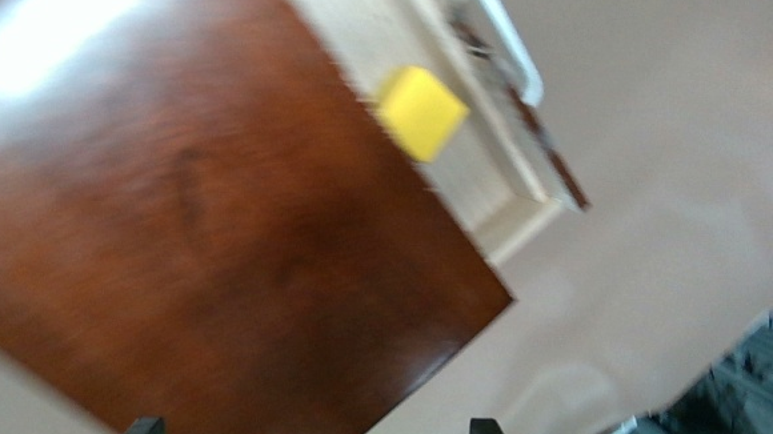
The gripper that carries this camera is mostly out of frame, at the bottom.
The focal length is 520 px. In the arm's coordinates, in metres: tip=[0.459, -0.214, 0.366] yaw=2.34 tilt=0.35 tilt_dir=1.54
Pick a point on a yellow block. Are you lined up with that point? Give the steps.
Yellow block: pixel (423, 111)
Spot straight below the gripper: (267, 253)
Offset right in the picture ≈ 0.118 m
Offset up in the picture ≈ 0.076 m
Picture right, in the arm's axes = (cos(yaw), sin(yaw)) = (cos(2.34), sin(2.34)) = (-0.696, 0.718)
Picture up, in the arm's axes = (-sin(yaw), cos(yaw)) = (-0.718, -0.696)
Move = offset right × picture right + offset up × picture up = 0.118 × (-0.696, 0.718) + 0.076 × (-0.718, -0.696) = (-0.137, 0.032) m
Goal = tip + move = (0.459, -0.214) + (-0.137, 0.032) = (0.322, -0.182) m
Length of the move = √((-0.137)² + 0.032²) = 0.141 m
Lined up (within 0.02 m)? 0.141 ≥ 0.02, so no
